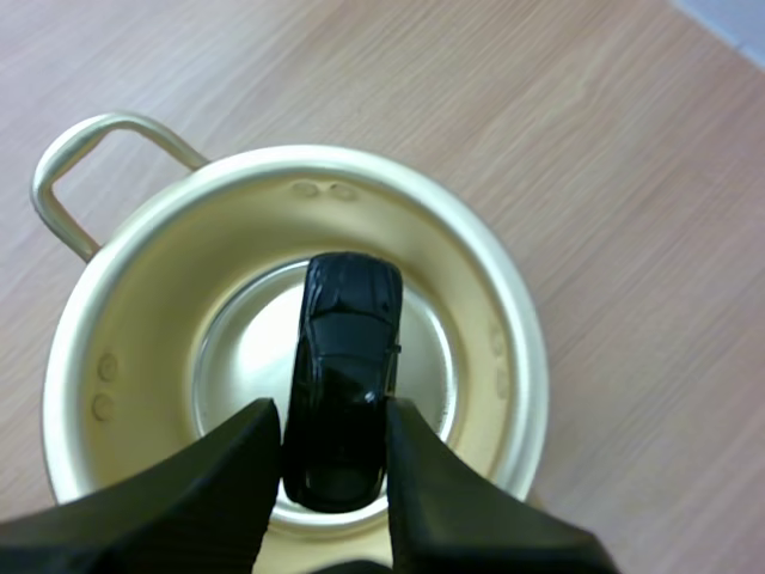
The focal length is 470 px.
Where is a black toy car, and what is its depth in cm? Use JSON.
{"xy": [344, 341], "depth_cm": 11.5}
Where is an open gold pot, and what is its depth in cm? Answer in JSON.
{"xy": [513, 360], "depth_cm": 14.9}
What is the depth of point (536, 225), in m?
0.235
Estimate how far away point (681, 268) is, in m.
0.228
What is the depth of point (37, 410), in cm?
22.0
